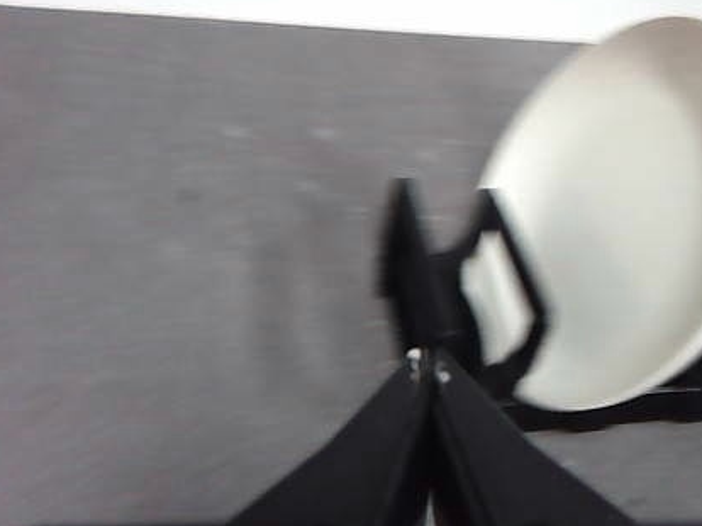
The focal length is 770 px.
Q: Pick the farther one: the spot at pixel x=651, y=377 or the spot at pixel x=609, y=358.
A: The spot at pixel x=609, y=358, it's more distant.
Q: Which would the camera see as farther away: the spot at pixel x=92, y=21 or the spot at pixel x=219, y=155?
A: That's the spot at pixel x=92, y=21.
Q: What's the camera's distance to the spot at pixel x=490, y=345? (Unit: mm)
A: 410 millimetres.
